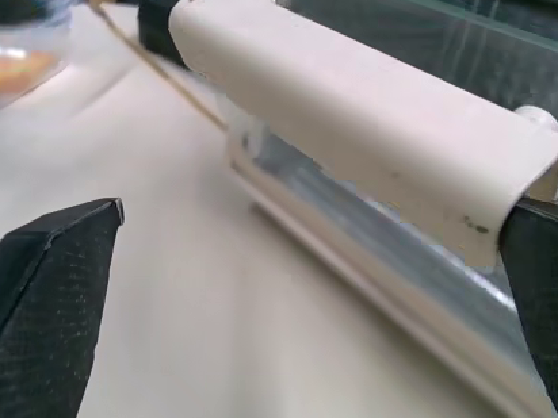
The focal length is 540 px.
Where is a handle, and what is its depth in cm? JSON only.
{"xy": [366, 119], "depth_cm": 11.1}
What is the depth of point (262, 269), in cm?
28.2
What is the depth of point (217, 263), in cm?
28.2
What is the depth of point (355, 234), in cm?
25.0
